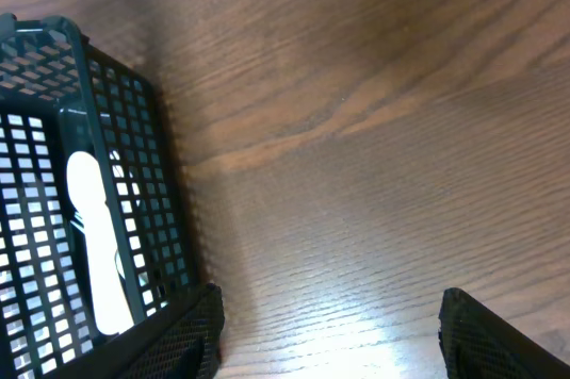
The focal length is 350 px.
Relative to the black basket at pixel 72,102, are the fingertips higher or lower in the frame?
lower
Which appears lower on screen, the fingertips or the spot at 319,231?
the fingertips
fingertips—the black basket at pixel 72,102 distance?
0.327 m
